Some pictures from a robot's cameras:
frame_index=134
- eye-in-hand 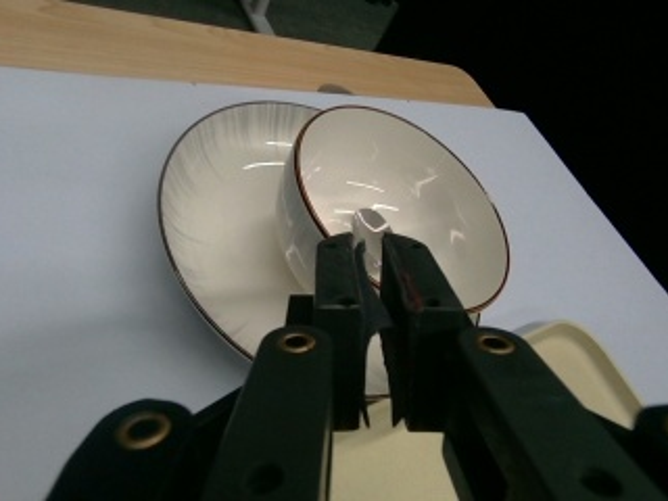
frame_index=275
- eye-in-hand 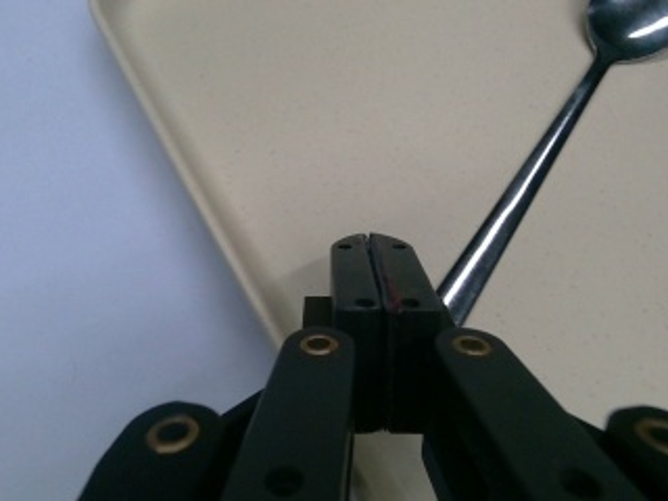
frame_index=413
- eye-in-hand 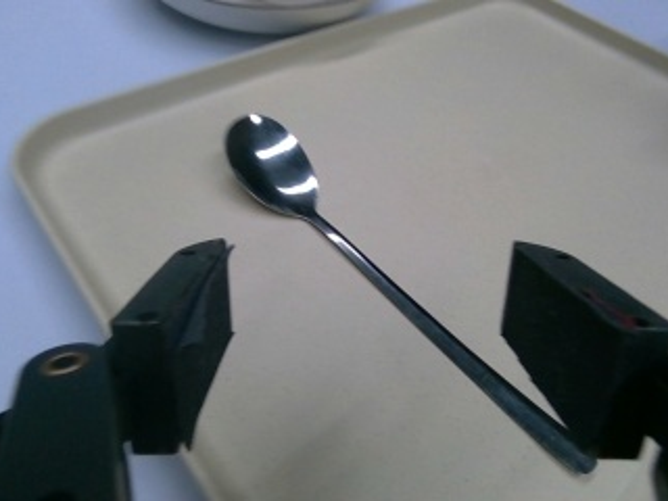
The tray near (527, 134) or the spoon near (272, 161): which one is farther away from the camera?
The tray is further.
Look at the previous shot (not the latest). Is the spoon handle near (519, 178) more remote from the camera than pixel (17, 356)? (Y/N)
Y
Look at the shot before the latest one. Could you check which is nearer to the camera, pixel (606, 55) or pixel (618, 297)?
Pixel (618, 297) sits closer.
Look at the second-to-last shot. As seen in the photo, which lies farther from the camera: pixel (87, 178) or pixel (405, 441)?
That's pixel (87, 178).
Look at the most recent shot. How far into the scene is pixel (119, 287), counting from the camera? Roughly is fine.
It's 16 cm away.
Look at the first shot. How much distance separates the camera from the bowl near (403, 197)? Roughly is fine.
I'd say 25 cm.
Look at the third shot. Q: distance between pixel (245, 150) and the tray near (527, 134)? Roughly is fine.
Close to 16 cm.
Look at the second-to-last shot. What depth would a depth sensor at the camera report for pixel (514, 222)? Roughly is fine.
About 13 cm.
